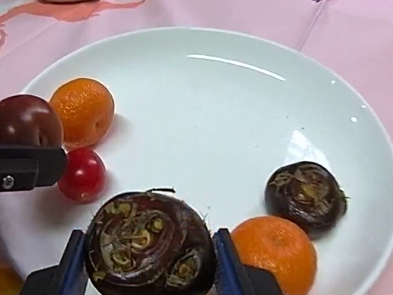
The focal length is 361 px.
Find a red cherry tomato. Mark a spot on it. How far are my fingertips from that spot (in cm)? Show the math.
Where the fingertips would meet: pixel (156, 248), depth ≈ 12.9 cm
Red cherry tomato: pixel (83, 174), depth ≈ 19.6 cm
Ahead = object depth - fingertip depth = 19.6 - 12.9 = 6.7 cm
Right of the fingertips ≈ -4.0 cm
Down from the fingertips ≈ -2.2 cm
Distance = √(ahead² + right² + down²) = √(6.7² + (-4.0)² + (-2.2)²) = 8.1 cm
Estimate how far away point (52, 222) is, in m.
0.198
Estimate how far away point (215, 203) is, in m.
0.208
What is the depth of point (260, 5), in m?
0.373
